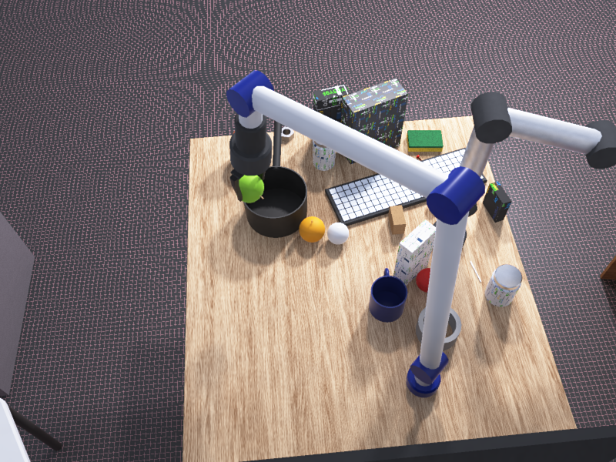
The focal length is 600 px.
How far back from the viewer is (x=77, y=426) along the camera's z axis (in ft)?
6.658

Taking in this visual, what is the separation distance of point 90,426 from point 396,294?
119.4 cm

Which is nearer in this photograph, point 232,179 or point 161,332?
point 232,179

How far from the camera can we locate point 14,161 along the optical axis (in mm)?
2680

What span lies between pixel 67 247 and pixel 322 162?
126.9cm

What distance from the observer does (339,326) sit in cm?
145.9

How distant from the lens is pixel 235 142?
117.3 centimetres

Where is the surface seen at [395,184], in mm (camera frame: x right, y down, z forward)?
(242, -129, 1673)

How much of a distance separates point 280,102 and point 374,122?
2.248ft

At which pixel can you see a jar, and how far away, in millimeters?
[503,285], 1400 millimeters

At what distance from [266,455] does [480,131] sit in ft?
2.656

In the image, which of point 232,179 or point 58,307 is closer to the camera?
point 232,179

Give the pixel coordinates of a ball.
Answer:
[338, 233]

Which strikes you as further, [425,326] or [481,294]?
[481,294]

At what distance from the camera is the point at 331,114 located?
168.8 cm

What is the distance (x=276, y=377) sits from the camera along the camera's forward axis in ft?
4.567

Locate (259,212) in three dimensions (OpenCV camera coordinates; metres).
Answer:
(-0.133, -0.051, 1.646)

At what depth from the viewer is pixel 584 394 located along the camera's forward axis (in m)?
2.055

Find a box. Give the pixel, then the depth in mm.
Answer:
(414,252), 1388 mm

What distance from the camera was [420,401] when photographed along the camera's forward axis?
1.355m
